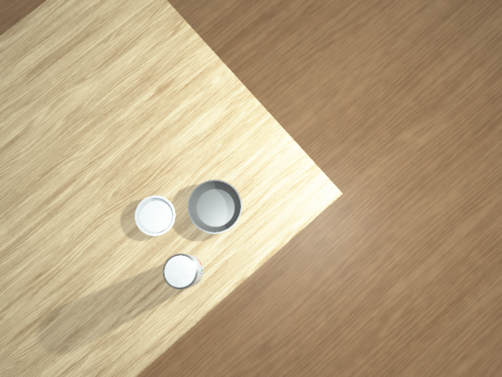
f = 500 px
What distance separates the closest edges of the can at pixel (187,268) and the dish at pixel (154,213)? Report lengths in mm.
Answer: approx. 58 millimetres
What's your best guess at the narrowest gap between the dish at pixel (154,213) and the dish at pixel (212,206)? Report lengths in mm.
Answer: approx. 29 millimetres
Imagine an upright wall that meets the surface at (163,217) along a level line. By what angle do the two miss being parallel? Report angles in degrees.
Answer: approx. 90°
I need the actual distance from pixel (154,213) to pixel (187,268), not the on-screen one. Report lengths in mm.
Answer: approx. 186 millimetres
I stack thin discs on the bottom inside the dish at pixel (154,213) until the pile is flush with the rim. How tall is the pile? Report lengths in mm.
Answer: approx. 14 millimetres
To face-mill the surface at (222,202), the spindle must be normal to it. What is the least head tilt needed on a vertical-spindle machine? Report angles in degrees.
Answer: approx. 0°
